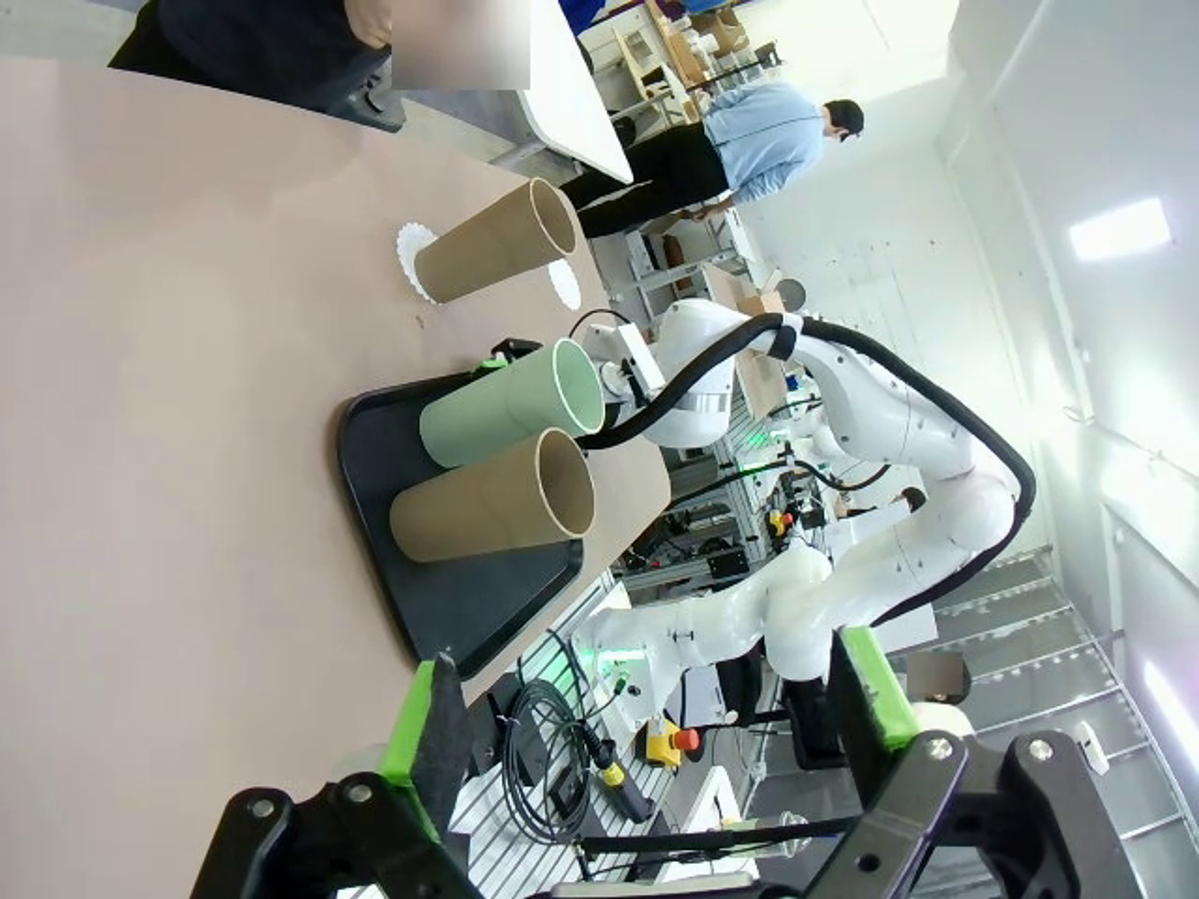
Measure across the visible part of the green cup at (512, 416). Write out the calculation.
True span ~ 17.3 cm
Edge pixels: (432, 456), (597, 375)
Span in pixels = sqrt((597 - 432)**2 + (456 - 375)**2) = 184 px
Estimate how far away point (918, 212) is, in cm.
488.9
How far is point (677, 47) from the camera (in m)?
3.695
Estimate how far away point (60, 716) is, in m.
0.265
